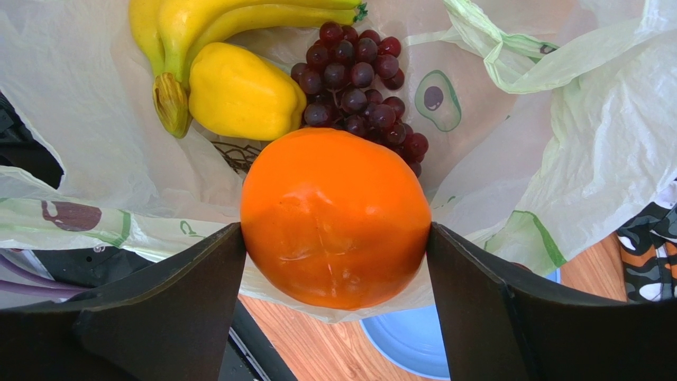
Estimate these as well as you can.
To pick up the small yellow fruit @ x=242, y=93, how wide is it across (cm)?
9.0 cm.
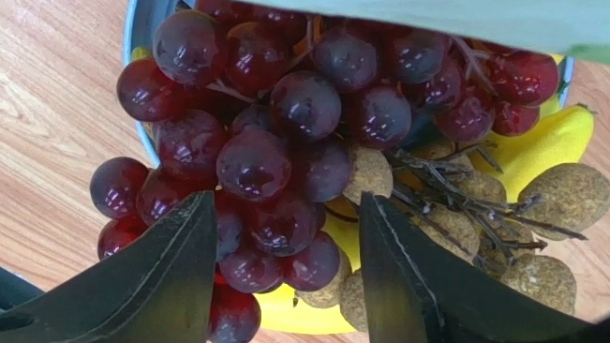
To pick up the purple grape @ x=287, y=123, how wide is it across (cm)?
2.0 cm.
